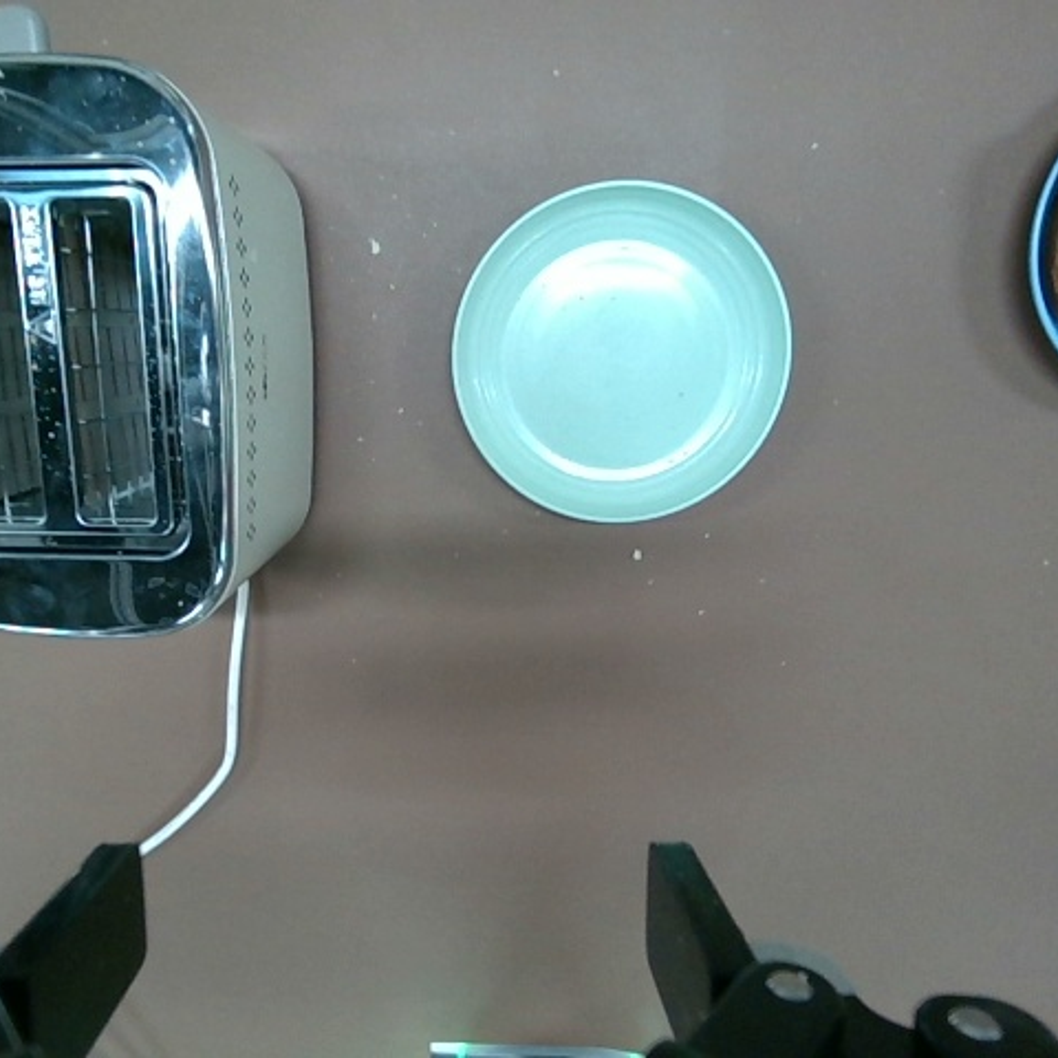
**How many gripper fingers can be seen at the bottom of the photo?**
Two fingers

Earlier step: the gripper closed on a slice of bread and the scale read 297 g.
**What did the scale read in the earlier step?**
297 g

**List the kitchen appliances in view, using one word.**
Toaster

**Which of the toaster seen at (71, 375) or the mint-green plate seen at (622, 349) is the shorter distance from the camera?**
toaster

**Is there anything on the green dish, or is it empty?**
The green dish is empty.

